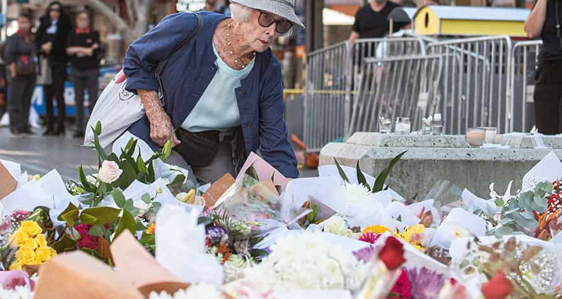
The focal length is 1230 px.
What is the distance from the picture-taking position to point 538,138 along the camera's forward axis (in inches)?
251

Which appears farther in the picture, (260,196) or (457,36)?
(457,36)

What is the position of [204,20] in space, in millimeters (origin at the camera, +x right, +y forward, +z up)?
(-322, 5141, 543)

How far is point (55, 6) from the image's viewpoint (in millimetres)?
17995

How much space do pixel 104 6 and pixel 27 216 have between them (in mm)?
18209

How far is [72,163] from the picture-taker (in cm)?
1194

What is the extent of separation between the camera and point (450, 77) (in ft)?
33.8

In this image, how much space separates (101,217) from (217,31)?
7.28ft

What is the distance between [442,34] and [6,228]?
9.43 m

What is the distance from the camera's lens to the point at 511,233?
10.7ft

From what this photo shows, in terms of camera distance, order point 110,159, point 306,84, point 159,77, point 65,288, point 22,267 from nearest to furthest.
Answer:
1. point 65,288
2. point 22,267
3. point 110,159
4. point 159,77
5. point 306,84

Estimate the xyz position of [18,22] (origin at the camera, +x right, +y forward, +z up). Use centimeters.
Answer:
(-376, 1746, 183)

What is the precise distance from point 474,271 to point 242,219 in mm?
679

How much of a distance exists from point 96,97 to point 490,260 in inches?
612

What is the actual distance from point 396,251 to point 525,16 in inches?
434

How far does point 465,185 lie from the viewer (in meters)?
6.07

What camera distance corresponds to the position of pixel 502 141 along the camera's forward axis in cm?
637

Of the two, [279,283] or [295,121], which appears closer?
[279,283]

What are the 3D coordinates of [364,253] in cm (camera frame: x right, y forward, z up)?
(17, 249, -21)

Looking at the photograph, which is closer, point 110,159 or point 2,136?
point 110,159

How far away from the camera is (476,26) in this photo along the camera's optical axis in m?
12.4

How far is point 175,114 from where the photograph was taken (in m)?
5.18

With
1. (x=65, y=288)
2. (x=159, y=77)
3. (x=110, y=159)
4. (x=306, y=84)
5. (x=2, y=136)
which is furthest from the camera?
(x=2, y=136)
